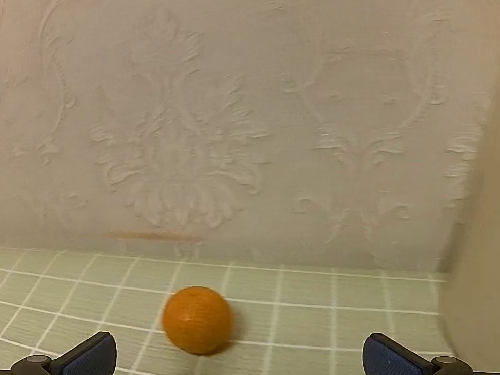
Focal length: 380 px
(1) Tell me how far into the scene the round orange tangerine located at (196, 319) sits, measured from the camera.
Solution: 206 mm
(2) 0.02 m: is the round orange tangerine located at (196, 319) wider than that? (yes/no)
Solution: yes
